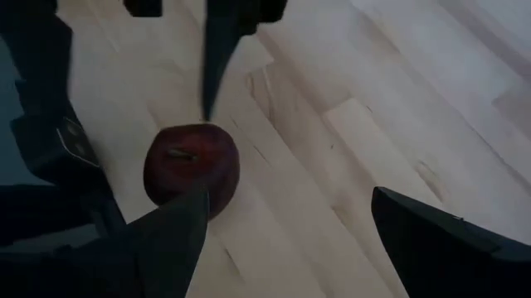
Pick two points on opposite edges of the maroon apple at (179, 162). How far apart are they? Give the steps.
Physical span ≈ 5.9 cm
Edges: (146, 154), (238, 178)
Apparent span = √((238 − 146)² + (178 − 154)²) = 95 px
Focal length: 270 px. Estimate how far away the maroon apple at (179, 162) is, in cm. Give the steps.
Depth = focal length × physical span ÷ apparent span = 270 × 5.9 ÷ 95 = 16.8 cm
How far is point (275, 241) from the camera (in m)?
0.218
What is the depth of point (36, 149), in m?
0.173
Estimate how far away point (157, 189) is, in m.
0.161
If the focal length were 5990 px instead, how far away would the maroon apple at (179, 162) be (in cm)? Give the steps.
Depth = focal length × physical span ÷ apparent span = 5990 × 5.9 ÷ 95 = 372.0 cm
